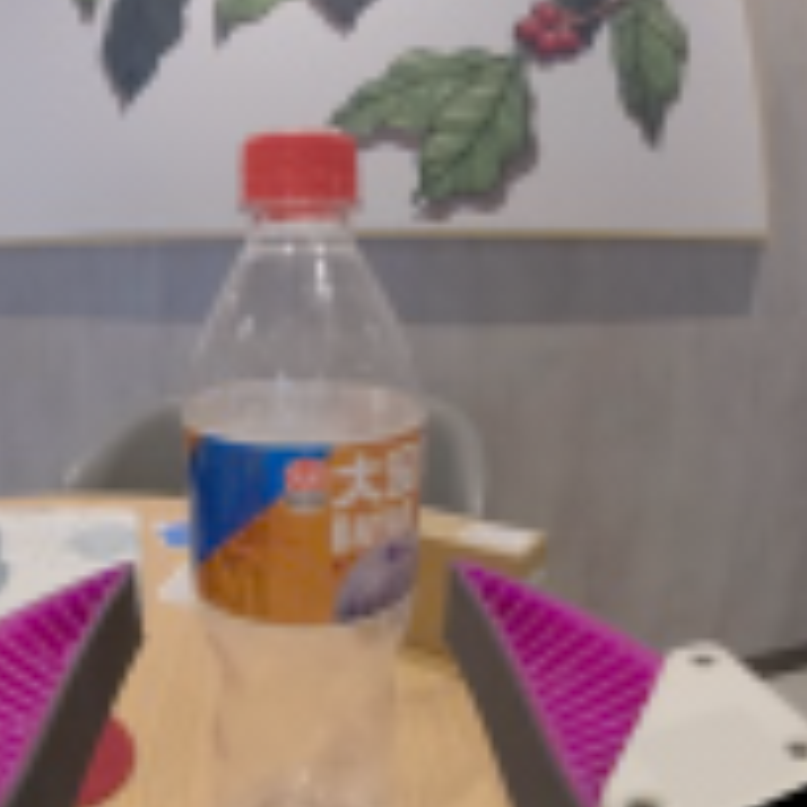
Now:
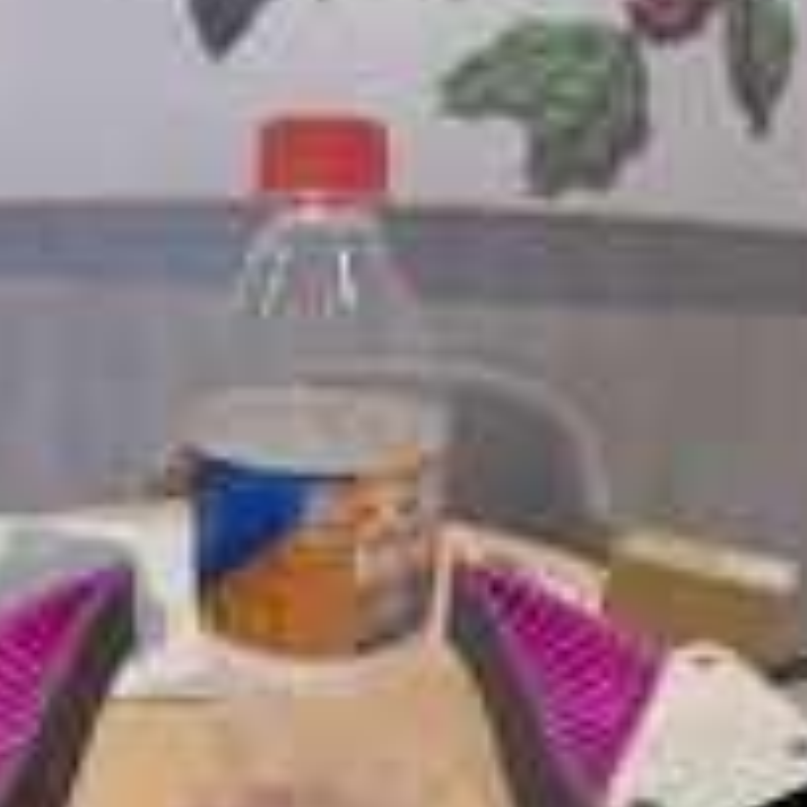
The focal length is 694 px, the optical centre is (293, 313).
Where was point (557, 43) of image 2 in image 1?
[444, 71]
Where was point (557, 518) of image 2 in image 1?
hidden
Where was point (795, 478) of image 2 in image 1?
[716, 481]
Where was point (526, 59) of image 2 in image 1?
[413, 89]
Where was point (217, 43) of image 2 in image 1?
[125, 90]
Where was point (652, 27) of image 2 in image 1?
[538, 49]
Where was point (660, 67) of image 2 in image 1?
[547, 86]
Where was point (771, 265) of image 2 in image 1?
[672, 271]
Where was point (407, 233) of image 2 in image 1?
hidden
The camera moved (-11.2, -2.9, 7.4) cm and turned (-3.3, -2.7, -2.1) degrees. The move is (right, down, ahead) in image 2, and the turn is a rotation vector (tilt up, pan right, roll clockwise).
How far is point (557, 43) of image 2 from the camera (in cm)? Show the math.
Same point in image 1: (444, 71)
Lens distortion: too large to triangulate
Estimated depth ≈ 107.3 cm
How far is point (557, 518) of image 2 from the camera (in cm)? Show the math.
Same point in image 1: hidden, so can't triangulate
Estimated depth ≈ 84.5 cm
